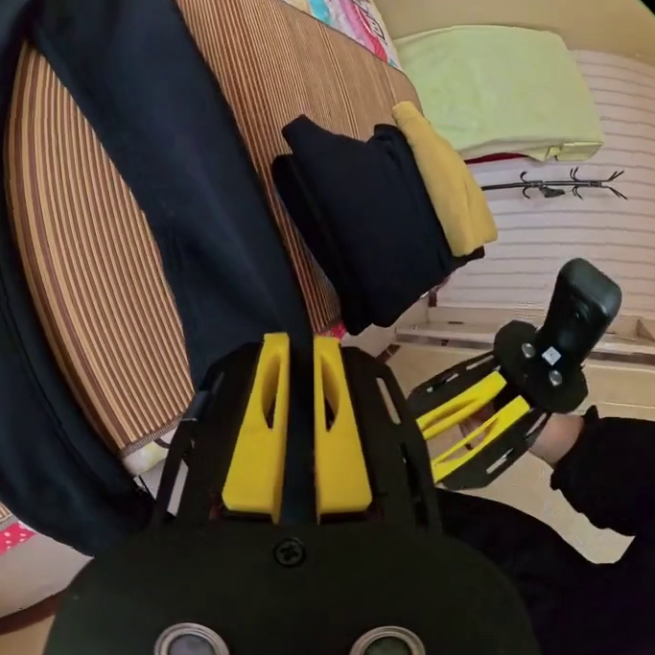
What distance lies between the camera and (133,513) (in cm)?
24.4

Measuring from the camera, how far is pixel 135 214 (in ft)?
0.780

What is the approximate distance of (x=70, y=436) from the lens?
19.3cm

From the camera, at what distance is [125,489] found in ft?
0.805
